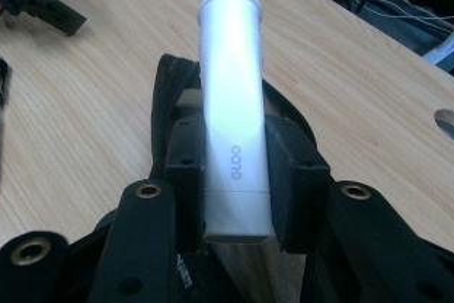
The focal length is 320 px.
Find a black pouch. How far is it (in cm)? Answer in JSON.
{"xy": [166, 99], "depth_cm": 18.9}
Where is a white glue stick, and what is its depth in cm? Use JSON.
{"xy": [232, 99], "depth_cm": 11.0}
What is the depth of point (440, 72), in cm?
38.6
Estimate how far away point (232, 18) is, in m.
0.131
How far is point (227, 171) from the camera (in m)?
0.096
